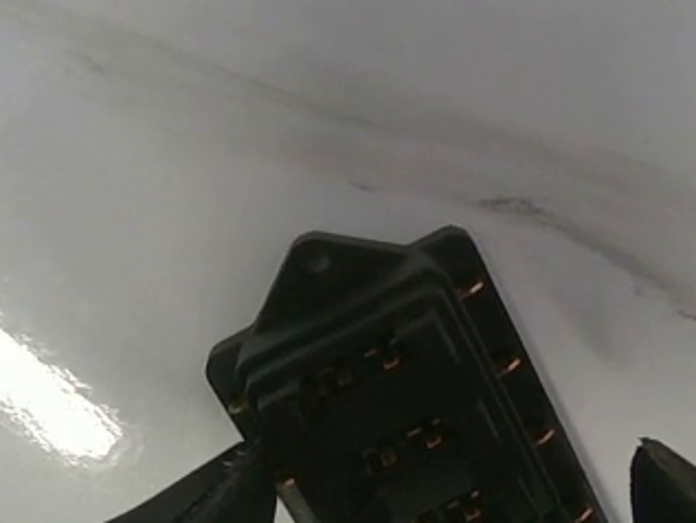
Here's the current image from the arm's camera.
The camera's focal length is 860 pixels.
| point (251, 42) camera distance | 15.0 cm |
| farther target (point (86, 242), point (312, 370)) | point (86, 242) |
| estimated 3D distance, point (525, 9) to point (312, 370) | 7.2 cm |
